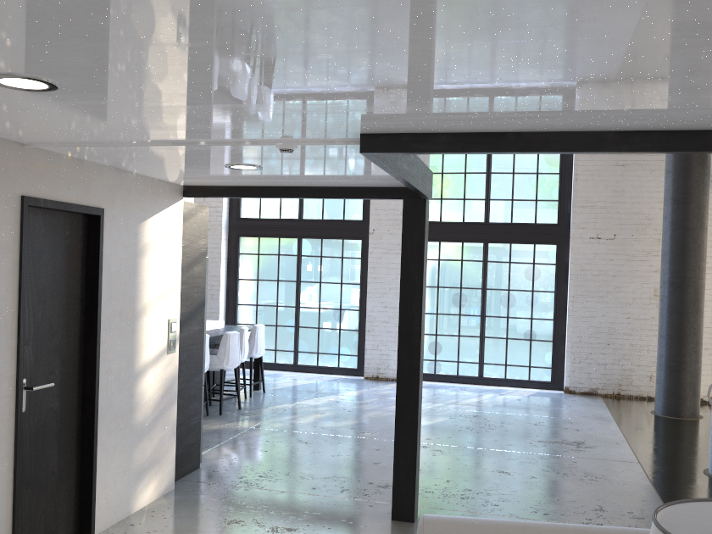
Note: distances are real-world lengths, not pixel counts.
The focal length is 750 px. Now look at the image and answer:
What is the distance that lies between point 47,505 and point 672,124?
3.74m

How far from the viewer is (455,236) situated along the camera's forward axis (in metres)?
11.7

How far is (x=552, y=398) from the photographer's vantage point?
10.5m

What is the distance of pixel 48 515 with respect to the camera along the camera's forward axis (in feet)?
13.8

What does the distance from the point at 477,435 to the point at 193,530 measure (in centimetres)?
395

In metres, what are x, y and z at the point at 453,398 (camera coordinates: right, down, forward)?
(1.33, 1.80, 10.22)

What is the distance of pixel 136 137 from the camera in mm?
3549

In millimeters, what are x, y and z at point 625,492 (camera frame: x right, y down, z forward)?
(2153, 1801, 6014)

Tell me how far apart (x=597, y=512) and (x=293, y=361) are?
7448 millimetres

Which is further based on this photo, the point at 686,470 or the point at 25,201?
the point at 686,470

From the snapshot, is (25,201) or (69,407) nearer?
(25,201)

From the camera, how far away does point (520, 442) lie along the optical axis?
25.2ft

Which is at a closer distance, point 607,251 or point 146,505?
point 146,505

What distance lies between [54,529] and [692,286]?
791 cm

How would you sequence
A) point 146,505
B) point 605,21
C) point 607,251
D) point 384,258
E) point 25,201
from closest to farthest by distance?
point 605,21 < point 25,201 < point 146,505 < point 607,251 < point 384,258

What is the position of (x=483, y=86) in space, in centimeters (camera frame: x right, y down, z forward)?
(40, -57, 237)

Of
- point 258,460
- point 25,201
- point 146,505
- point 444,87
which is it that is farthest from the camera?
point 258,460

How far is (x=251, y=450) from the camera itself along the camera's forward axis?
6.89 m

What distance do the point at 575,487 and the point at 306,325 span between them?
6.81 metres

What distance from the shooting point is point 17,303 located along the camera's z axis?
3.82m

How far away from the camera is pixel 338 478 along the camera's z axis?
19.9ft

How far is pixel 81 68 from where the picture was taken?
231cm

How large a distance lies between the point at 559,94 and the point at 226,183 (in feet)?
10.9
